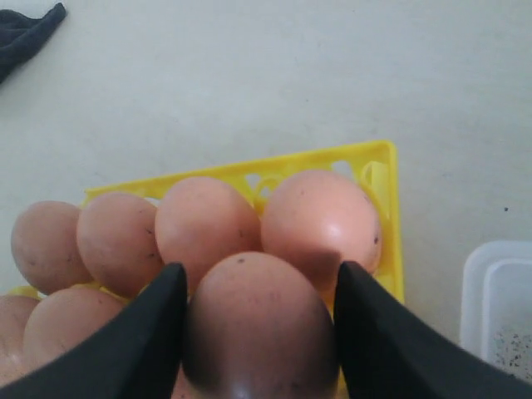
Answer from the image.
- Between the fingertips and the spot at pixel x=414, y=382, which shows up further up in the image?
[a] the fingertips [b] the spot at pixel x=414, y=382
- a
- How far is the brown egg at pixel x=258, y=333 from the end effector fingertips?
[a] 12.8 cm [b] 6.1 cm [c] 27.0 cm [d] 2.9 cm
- d
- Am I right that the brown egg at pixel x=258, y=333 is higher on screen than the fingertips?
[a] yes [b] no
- b
